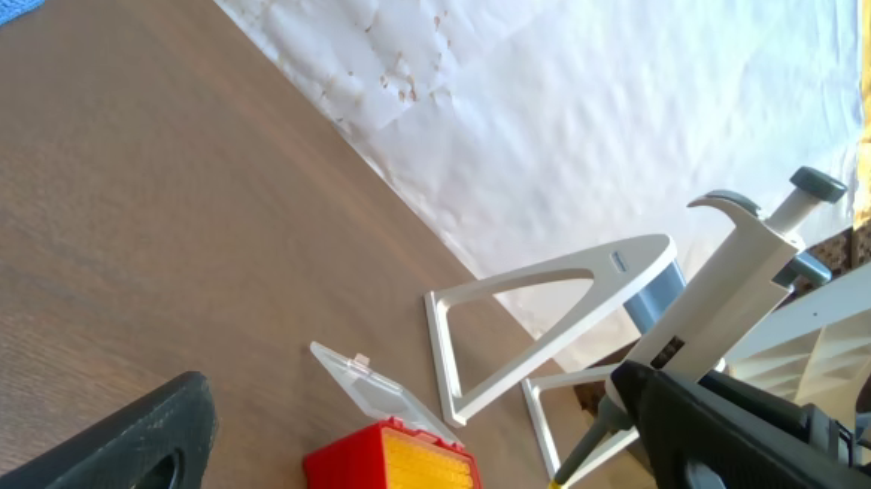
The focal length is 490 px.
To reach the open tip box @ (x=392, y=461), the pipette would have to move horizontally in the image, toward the left.
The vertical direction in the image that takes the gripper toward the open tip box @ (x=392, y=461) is down.
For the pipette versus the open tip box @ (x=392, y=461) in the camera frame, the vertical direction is up.
